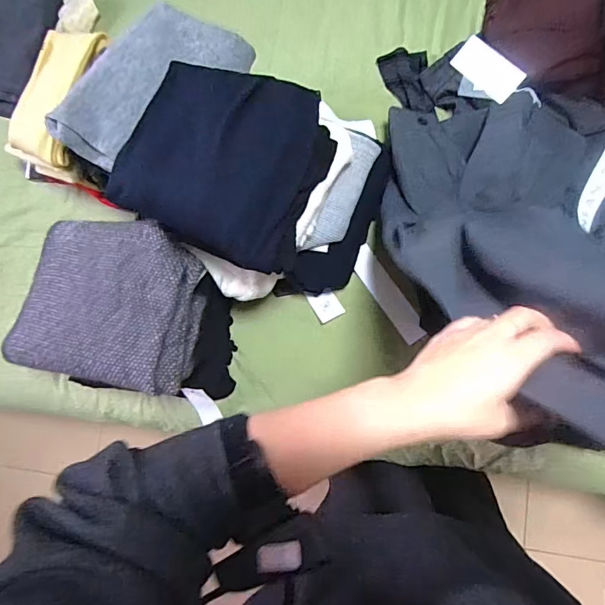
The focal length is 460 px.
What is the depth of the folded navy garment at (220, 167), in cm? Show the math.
Edges: (136, 125), (311, 194)
Actual size ≈ 25.3 cm
Apparent size = √((311 - 136)² + (194 - 125)²) = 188 px
Depth = focal length × actual size / apparent size = 460 × 25.3 / 188 = 61.9 cm
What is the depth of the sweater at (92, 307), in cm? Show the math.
Edges: (8, 331), (199, 330)
Actual size ≈ 29.5 cm
Apparent size = √((199 - 8)² + (331 - 330)²) = 191 px
Depth = focal length × actual size / apparent size = 460 × 29.5 / 191 = 71.0 cm
